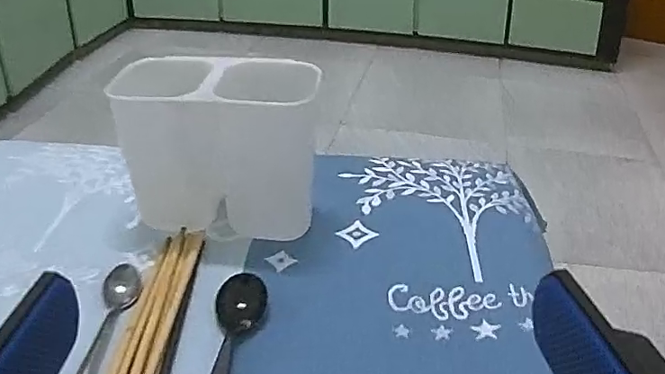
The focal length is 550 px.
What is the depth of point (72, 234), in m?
0.424
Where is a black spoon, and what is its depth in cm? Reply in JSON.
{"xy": [241, 298], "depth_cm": 35.1}
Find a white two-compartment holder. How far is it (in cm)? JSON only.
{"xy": [211, 131], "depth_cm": 38.1}
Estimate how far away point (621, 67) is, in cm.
202.1
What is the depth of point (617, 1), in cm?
182.4
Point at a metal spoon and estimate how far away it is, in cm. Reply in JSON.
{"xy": [121, 285], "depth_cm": 36.8}
